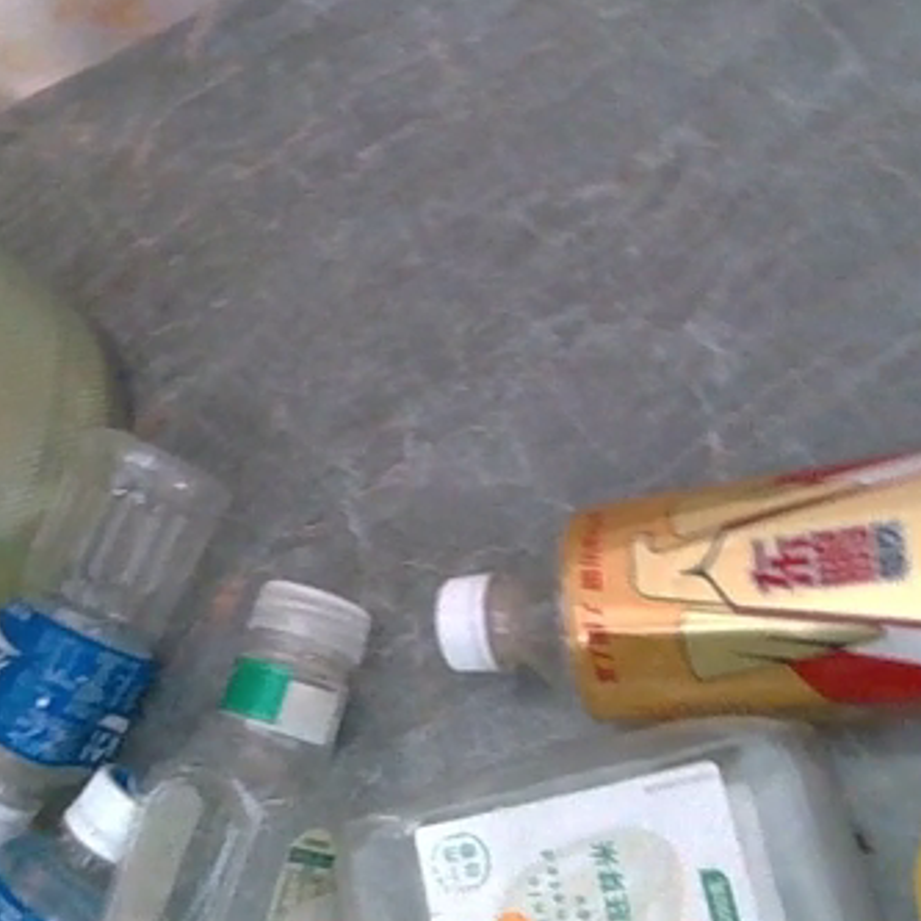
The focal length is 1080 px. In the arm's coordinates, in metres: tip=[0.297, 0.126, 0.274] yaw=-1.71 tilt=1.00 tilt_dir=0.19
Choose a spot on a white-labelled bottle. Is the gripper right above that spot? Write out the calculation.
White-labelled bottle: pixel (607, 916)
Going straight down, the gripper lands at: (778, 916)
Error right in the image ≈ -0.043 m
Error up in the image ≈ 0.001 m
Image right, in the arm's axes = (cos(yaw), sin(yaw)) = (cos(-1.71), sin(-1.71)) = (-0.139, -0.990)
Image up, in the arm's axes = (-sin(yaw), cos(yaw)) = (0.990, -0.139)
Move = error right × image right + error up × image up = -0.043 × (-0.139, -0.990) + 0.001 × (0.990, -0.139) = (0.007, 0.042) m
New position = tip + move = (0.297, 0.126) + (0.007, 0.042) = (0.304, 0.168) m
Length of the move = √(0.007² + 0.042²) = 0.043 m
Lined up (within 0.02 m)? 0.043 ≥ 0.02, so no
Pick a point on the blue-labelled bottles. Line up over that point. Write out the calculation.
Blue-labelled bottles: pixel (67, 667)
Going straight down, the gripper lands at: (778, 916)
Error right in the image ≈ -0.228 m
Error up in the image ≈ 0.084 m
Image right, in the arm's axes = (cos(yaw), sin(yaw)) = (cos(-1.71), sin(-1.71)) = (-0.139, -0.990)
Image up, in the arm's axes = (-sin(yaw), cos(yaw)) = (0.990, -0.139)
Move = error right × image right + error up × image up = -0.228 × (-0.139, -0.990) + 0.084 × (0.990, -0.139) = (0.115, 0.214) m
New position = tip + move = (0.297, 0.126) + (0.115, 0.214) = (0.412, 0.340) m
Length of the move = √(0.115² + 0.214²) = 0.243 m
Lined up before the move (within 0.02 m)? 0.243 ≥ 0.02, so no
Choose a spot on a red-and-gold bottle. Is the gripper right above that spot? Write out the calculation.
Red-and-gold bottle: pixel (842, 579)
Going straight down, the gripper lands at: (778, 916)
Error right in the image ≈ 0.029 m
Error up in the image ≈ 0.077 m
Image right, in the arm's axes = (cos(yaw), sin(yaw)) = (cos(-1.71), sin(-1.71)) = (-0.139, -0.990)
Image up, in the arm's axes = (-sin(yaw), cos(yaw)) = (0.990, -0.139)
Move = error right × image right + error up × image up = 0.029 × (-0.139, -0.990) + 0.077 × (0.990, -0.139) = (0.072, -0.039) m
New position = tip + move = (0.297, 0.126) + (0.072, -0.039) = (0.369, 0.087) m
Length of the move = √(0.072² + (-0.039)²) = 0.082 m
Lined up (within 0.02 m)? 0.082 ≥ 0.02, so no
